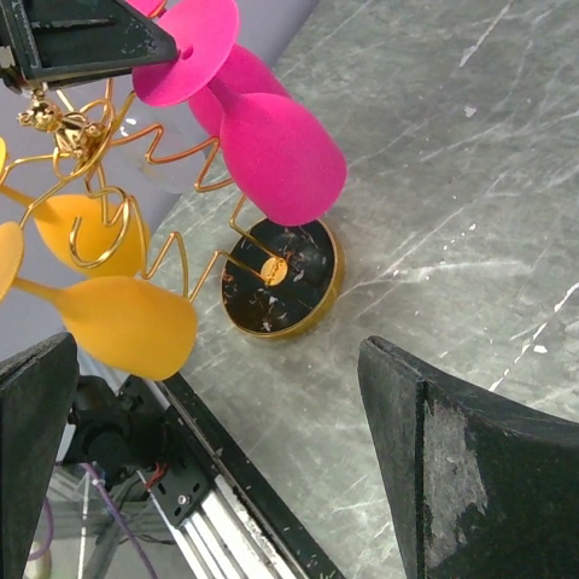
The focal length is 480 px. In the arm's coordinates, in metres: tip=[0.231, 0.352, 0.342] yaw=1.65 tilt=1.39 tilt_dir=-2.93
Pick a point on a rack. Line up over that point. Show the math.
Rack: pixel (100, 139)
Going straight down, the gripper lands at: (467, 453)
Error right in the image ≈ -0.141 m
Error up in the image ≈ 0.192 m
Image right, in the arm's axes = (cos(yaw), sin(yaw)) = (cos(1.65), sin(1.65)) = (-0.079, 0.997)
Image up, in the arm's axes = (-sin(yaw), cos(yaw)) = (-0.997, -0.079)
Move = error right × image right + error up × image up = -0.141 × (-0.079, 0.997) + 0.192 × (-0.997, -0.079) = (-0.180, -0.156) m
New position = tip + move = (0.231, 0.352) + (-0.180, -0.156) = (0.051, 0.196) m
Distance to move = √((-0.180)² + (-0.156)²) = 0.238 m
Lined up already (within 0.02 m)? 0.238 ≥ 0.02, so no
